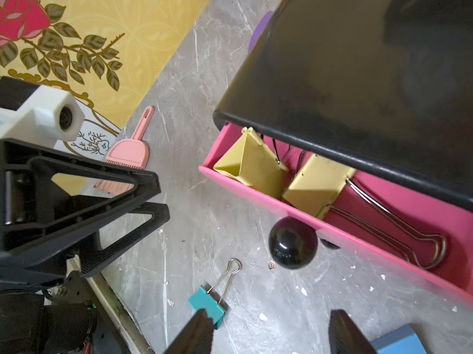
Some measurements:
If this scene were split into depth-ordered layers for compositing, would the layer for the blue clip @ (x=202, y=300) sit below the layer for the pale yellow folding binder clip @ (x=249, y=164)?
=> yes
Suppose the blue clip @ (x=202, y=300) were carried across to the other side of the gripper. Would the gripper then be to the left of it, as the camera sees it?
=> yes
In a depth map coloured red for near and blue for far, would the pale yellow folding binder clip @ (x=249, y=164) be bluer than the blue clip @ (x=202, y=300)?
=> no
